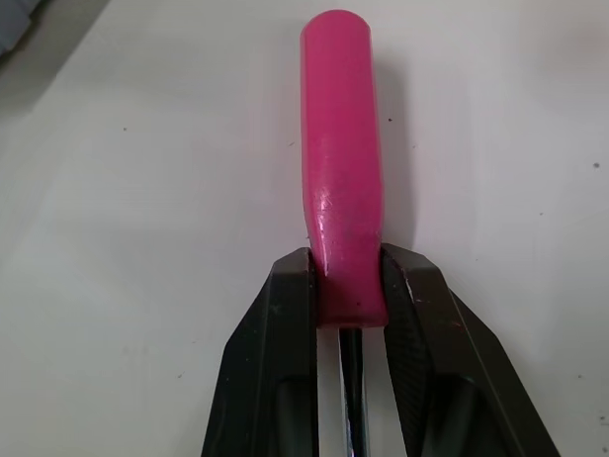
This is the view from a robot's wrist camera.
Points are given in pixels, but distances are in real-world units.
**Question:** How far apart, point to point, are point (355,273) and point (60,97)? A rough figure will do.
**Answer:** Approx. 0.11 m

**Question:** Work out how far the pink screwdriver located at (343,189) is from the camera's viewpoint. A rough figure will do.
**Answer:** Approx. 0.09 m

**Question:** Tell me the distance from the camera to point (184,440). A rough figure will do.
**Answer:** Approx. 0.09 m

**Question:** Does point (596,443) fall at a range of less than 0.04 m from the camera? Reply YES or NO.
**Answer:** NO

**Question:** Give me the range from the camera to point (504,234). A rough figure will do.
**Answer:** Approx. 0.10 m

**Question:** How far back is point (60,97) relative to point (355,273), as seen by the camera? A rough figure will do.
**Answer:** Approx. 0.03 m

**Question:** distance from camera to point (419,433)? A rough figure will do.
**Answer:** Approx. 0.07 m

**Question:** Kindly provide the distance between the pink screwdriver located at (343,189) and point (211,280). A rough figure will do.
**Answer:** Approx. 0.04 m

